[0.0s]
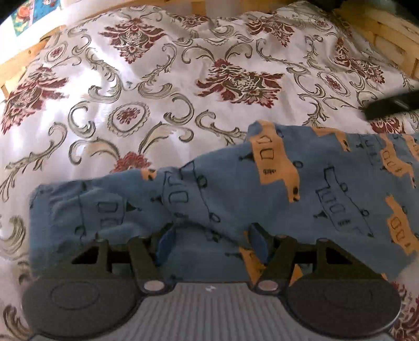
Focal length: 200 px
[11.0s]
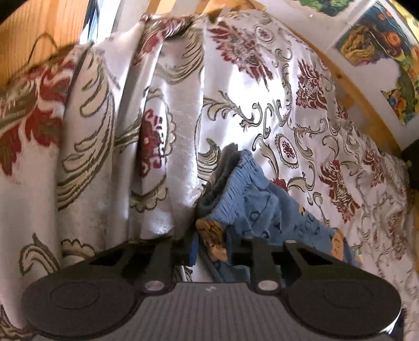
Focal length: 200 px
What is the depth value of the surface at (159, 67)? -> 142 mm
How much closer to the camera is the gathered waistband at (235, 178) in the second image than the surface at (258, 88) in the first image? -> 117 mm
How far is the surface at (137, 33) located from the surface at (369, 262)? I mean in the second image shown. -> 588 mm
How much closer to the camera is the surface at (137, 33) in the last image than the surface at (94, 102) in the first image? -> 104 mm
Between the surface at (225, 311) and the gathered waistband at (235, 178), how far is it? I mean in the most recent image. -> 134 mm
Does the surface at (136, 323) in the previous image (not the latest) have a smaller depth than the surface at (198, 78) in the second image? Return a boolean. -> true
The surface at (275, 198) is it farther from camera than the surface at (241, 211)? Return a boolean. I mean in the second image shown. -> true
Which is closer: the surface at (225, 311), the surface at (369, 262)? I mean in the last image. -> the surface at (225, 311)
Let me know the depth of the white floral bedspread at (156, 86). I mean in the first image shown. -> 304 mm
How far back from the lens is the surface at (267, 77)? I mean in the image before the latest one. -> 309 mm
